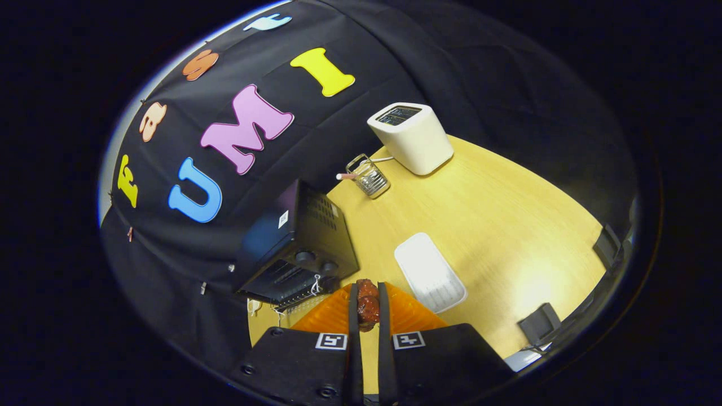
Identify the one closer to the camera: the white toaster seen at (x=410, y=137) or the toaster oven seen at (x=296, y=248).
The toaster oven is in front.
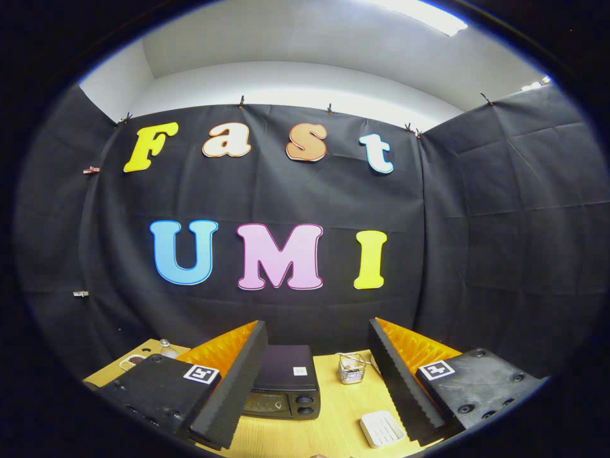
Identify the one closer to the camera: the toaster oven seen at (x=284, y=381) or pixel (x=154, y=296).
The toaster oven seen at (x=284, y=381) is in front.
